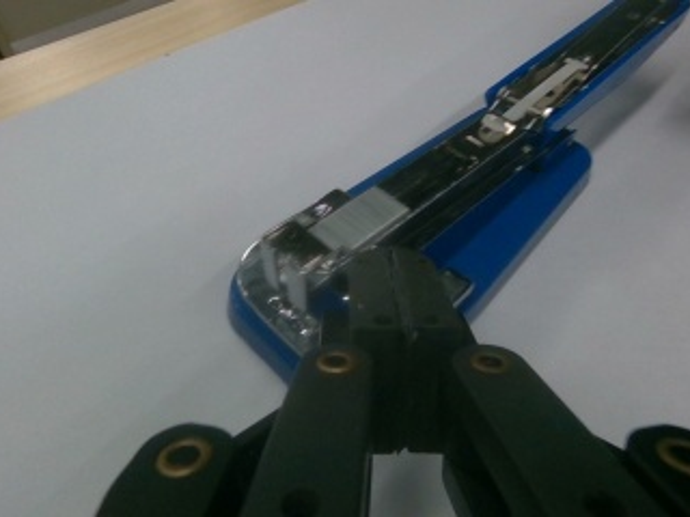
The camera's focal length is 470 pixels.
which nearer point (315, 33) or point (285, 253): point (285, 253)
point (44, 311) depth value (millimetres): 137
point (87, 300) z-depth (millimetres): 139
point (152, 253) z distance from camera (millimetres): 150
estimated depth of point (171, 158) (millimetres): 179
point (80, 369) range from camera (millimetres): 125
